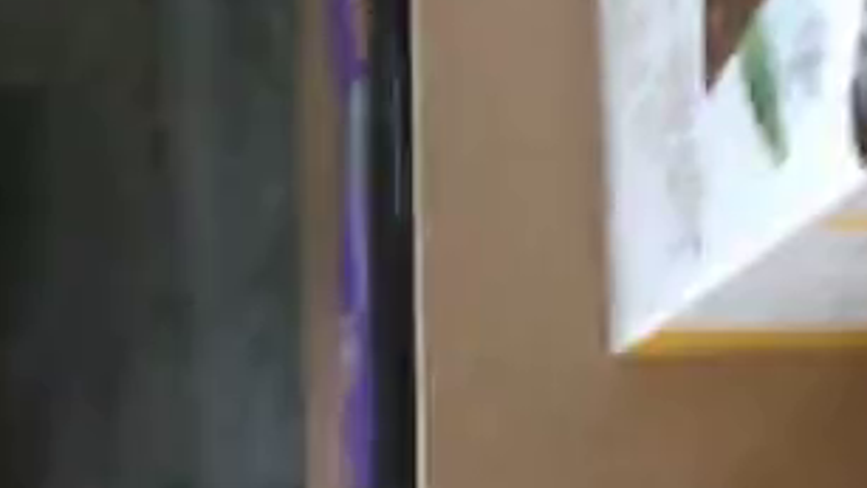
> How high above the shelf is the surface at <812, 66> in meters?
It's 0.104 m up.
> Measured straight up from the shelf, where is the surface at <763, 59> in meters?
It's 0.090 m up.
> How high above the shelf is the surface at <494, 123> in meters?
Its height is 0.000 m.
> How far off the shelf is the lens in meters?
The camera is at 0.253 m.
